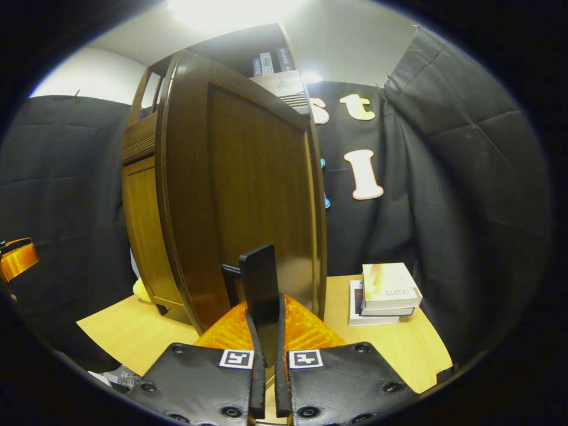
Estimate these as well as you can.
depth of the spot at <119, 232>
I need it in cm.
Somewhere near 81.3 cm.
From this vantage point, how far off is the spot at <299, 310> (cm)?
10.8 cm, roughly.
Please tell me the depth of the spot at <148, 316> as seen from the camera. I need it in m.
It's 0.477 m away.
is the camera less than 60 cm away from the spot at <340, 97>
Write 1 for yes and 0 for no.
0
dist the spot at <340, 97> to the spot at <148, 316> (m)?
I'd say 1.684 m.
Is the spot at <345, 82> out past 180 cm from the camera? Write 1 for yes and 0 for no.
0
